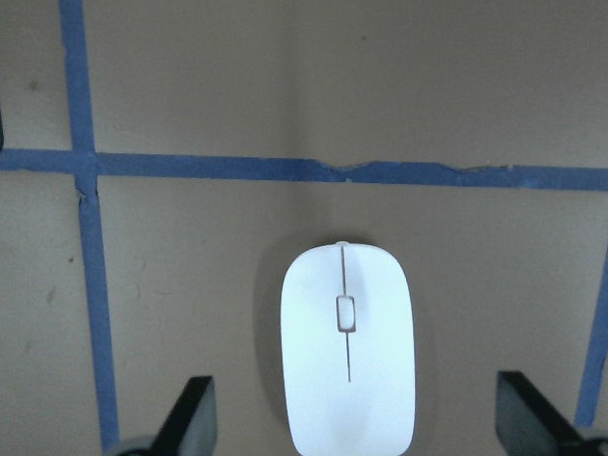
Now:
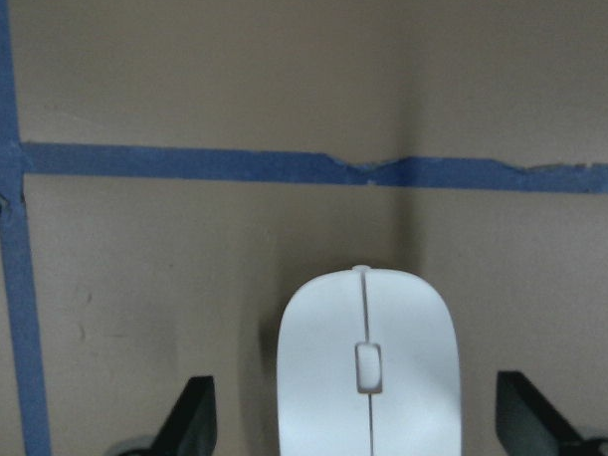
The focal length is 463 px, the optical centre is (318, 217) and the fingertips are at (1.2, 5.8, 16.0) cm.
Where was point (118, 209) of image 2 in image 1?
[165, 201]
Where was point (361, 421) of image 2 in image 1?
[341, 352]
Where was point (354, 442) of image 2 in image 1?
[336, 367]
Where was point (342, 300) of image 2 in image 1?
[327, 266]
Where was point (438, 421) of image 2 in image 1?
[397, 352]
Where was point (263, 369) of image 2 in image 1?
[271, 318]
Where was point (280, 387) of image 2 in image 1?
[282, 329]
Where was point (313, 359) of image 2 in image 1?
[306, 308]
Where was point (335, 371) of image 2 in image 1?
[322, 317]
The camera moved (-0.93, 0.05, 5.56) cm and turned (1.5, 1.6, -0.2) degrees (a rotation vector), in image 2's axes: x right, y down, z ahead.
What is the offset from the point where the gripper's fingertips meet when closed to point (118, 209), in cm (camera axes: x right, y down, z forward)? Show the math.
Match in image 1: (165, 201)
Lens distortion: small
With the camera's turn undone = (165, 201) rotated by (-1.5, -1.6, 0.2) degrees = (151, 212)
Disparity in x = 151 - 118 = 33 px
Pixels from centre = 151 - 318 = -167 px
Depth = (focal length * move right - pixels from centre * move ahead) / disparity = (463 * (-0.93) - (-167) * 5.56) / 33 = (-430.59 - (-928.52)) / 33 = 497.93 / 33 = 15.1 cm
Right of the camera = (x - centre x) * depth / focal length = (118 - 318) * 15.1 / 463 = -6.5 cm
Down from the camera = (y - centre y) * depth / focal length = (209 - 217) * 15.1 / 463 = -0.3 cm
From the fingertips = (right, down, depth) - fingertips = (-6.5, -0.3, 15.1) - (1.2, 5.8, 16.0) = (-7.7, -6.1, -0.9) cm
Would the fingertips close on that exact spot? no
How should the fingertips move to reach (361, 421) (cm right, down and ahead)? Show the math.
Match in image 1: (341, 352)
Lens distortion: small
With the camera's turn undone = (341, 352) rotated by (-1.5, -1.6, 0.2) degrees = (328, 365)
Disparity in y = 365 - 421 = -56 px
Pixels from centre = 365 - 217 = 148 px
Depth = (focal length * move down - pixels from centre * move ahead) / disparity = (463 * 0.05 - 148 * 5.56) / (-56) = (23.15 - 822.88) / (-56) = -799.73 / (-56) = 14.3 cm
Right of the camera = (x - centre x) * depth / focal length = (361 - 318) * 14.3 / 463 = 1.3 cm
Down from the camera = (y - centre y) * depth / focal length = (421 - 217) * 14.3 / 463 = 6.3 cm
From the fingertips = (right, down, depth) - fingertips = (1.3, 6.3, 14.3) - (1.2, 5.8, 16.0) = (0.1, 0.5, -1.7) cm
Would the fingertips close on that exact spot? yes
